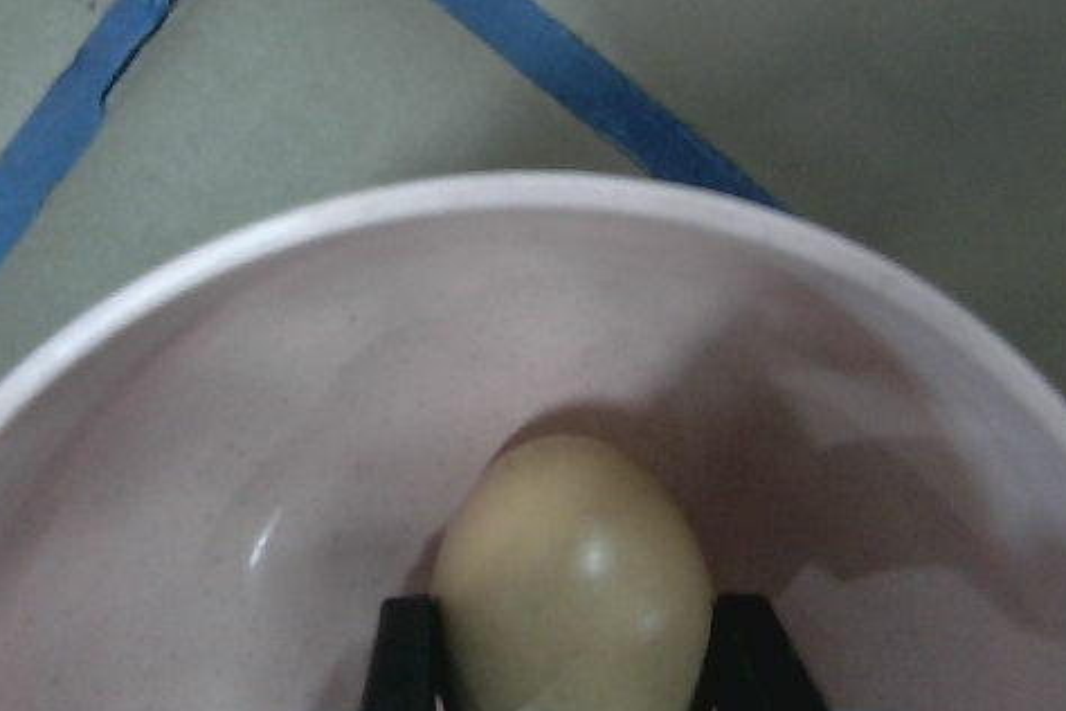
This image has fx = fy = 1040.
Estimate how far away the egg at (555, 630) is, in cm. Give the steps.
Physical span ≈ 3.6 cm
Endpoints: (444, 630), (709, 630)
Span in the image = 709 - 444 = 265 px
Distance from the camera = focal length * physical span / span in the image = 1040 * 3.6 / 265 = 14.1 cm
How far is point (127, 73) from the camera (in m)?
0.163
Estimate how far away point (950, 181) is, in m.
0.171
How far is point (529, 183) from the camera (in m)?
0.107
